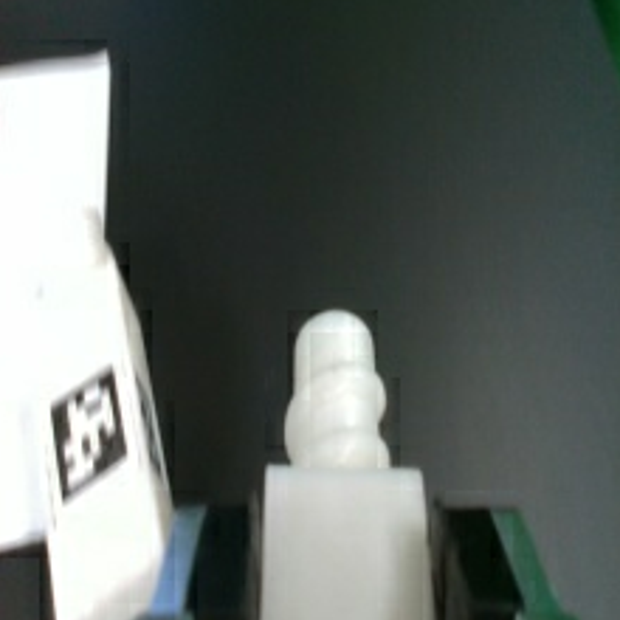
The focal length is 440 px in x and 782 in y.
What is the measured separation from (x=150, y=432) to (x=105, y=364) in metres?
0.018

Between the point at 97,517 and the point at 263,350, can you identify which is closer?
the point at 97,517

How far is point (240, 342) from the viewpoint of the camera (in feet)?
0.575

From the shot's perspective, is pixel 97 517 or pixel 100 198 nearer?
pixel 97 517

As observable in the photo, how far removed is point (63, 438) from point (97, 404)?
10 millimetres

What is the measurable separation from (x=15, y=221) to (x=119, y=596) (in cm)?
11.1

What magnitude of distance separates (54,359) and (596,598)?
0.188 metres

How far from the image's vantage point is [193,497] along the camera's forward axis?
0.159 m

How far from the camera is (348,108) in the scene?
0.684 feet

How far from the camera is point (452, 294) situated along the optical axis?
7.30 inches

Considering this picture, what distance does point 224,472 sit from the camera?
162 millimetres

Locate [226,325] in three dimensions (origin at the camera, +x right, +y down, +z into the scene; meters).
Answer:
(-0.033, 0.003, 0.177)

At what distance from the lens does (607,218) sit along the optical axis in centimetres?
19.9

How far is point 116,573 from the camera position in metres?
0.123

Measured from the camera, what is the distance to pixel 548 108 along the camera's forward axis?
0.214 metres

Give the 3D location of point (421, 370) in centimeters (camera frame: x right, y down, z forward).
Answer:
(4.4, 1.4, 17.6)
